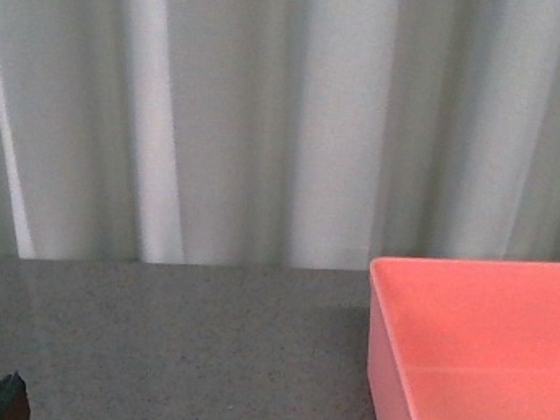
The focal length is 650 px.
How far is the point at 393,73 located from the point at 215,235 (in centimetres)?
24.8

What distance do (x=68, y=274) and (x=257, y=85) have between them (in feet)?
0.916

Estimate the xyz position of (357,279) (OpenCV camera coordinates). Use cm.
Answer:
(8.0, 7.4, 68.0)

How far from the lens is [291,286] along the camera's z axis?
2.182 feet

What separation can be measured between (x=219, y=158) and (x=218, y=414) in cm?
27.1

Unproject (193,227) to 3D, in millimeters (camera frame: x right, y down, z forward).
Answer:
(-92, 20, 683)

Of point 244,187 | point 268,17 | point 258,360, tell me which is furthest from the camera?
point 244,187

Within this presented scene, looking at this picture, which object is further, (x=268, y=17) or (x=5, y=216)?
(x=5, y=216)

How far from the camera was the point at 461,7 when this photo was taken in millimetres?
626

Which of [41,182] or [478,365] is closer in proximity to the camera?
[478,365]

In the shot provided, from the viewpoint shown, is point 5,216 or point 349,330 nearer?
point 349,330

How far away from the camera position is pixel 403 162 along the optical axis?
27.12 inches

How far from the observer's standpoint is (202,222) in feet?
2.248

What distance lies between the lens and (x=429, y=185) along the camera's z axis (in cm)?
72.1

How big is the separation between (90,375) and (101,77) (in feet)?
0.975

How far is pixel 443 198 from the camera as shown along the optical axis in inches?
28.27

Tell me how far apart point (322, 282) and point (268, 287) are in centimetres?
5.6

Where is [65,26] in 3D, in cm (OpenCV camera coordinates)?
(-20.3, -17.3, 60.8)

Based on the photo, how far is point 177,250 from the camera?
693 millimetres

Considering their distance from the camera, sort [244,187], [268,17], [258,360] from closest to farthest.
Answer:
1. [258,360]
2. [268,17]
3. [244,187]

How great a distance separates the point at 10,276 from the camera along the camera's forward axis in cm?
66.4

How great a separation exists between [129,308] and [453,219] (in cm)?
35.8

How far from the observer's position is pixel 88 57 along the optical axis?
0.633m
